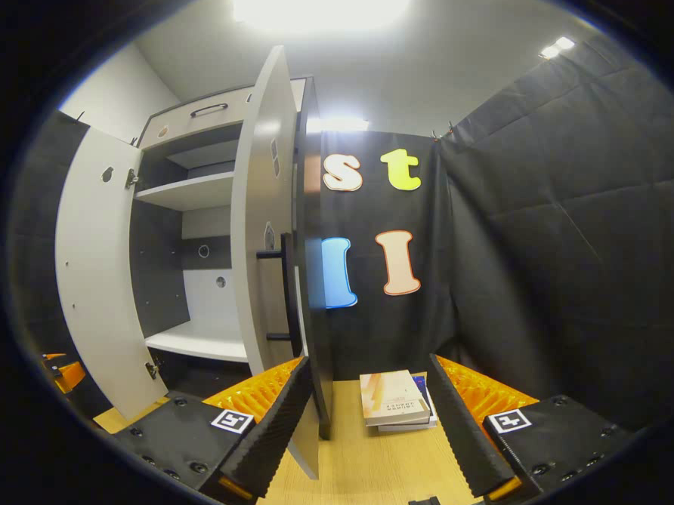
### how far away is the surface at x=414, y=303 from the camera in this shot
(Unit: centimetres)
~97.7 centimetres

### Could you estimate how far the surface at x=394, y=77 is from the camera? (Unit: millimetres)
~1305 millimetres

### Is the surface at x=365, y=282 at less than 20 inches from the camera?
no

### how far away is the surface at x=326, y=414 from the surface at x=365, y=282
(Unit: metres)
~0.614 metres

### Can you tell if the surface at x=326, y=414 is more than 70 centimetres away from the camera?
no

